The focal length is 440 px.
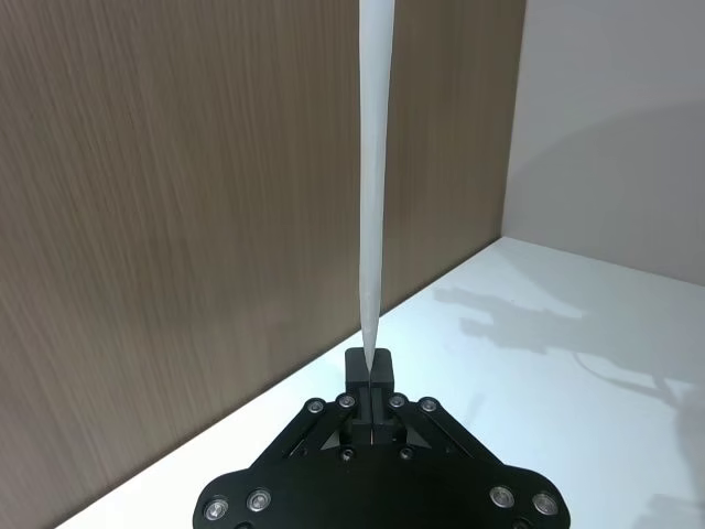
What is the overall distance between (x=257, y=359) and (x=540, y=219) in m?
0.513

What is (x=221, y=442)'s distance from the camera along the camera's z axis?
39.1cm

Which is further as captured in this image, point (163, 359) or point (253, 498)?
point (163, 359)

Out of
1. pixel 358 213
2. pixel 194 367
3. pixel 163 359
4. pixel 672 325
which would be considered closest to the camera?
pixel 163 359

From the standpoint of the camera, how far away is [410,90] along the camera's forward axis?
1.539ft

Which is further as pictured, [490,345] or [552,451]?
[490,345]

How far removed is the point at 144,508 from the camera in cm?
33.6

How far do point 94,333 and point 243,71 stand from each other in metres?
0.220

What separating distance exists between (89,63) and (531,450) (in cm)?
42.7

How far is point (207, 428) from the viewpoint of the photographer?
406 mm

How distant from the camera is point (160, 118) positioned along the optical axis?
29.1cm

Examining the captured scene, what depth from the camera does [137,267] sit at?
1.020 ft

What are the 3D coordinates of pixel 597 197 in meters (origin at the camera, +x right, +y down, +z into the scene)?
(0.359, -0.101, 0.629)

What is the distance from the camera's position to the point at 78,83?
25.2cm

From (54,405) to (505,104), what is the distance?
2.101 ft

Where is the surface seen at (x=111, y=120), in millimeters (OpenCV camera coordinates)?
(-151, -92, 271)

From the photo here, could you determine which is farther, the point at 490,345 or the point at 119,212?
the point at 490,345

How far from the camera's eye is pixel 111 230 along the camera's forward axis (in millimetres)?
291

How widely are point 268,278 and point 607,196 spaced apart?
1.663 feet

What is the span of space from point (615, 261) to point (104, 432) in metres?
0.684

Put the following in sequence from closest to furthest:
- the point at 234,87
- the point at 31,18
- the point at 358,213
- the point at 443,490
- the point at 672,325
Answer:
the point at 443,490 < the point at 31,18 < the point at 234,87 < the point at 358,213 < the point at 672,325

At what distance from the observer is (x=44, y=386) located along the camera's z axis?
0.946 ft

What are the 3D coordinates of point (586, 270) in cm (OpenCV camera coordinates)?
(35.3, 0.6, 64.7)
